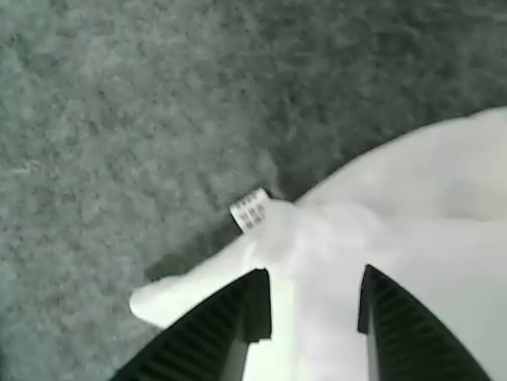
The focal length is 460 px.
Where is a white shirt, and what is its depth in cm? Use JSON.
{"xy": [461, 229], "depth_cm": 16.2}
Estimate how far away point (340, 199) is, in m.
0.157
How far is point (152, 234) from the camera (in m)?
0.161
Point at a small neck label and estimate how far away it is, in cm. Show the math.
Pixel: (249, 211)
Opposite edges: (235, 221), (269, 199)
Span in pixels = sqrt((269 - 235)^2 + (221 - 199)^2) = 40 px
True span ≈ 1.4 cm
Depth = focal length * true span / span in pixels = 460 * 1.4 / 40 = 16.1 cm
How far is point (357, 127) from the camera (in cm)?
14.9
